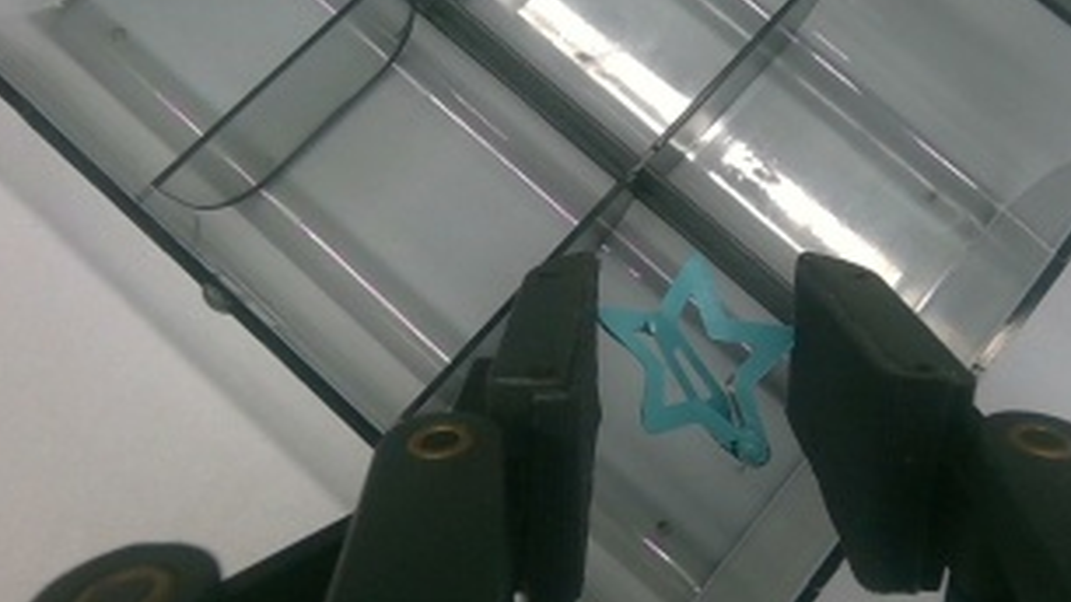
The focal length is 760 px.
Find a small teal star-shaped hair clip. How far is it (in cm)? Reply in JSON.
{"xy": [722, 407], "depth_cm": 8.7}
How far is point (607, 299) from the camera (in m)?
0.15
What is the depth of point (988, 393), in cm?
15.6
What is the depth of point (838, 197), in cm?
16.0
